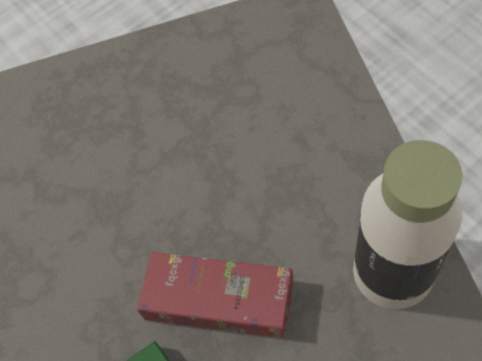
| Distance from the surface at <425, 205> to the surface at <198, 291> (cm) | 13.2 centimeters |
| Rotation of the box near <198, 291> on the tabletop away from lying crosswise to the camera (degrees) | 10 degrees |
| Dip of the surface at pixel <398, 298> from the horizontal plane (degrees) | 90 degrees |
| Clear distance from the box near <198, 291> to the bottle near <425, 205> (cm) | 3.2 centimeters |
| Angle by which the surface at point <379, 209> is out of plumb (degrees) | 21 degrees |
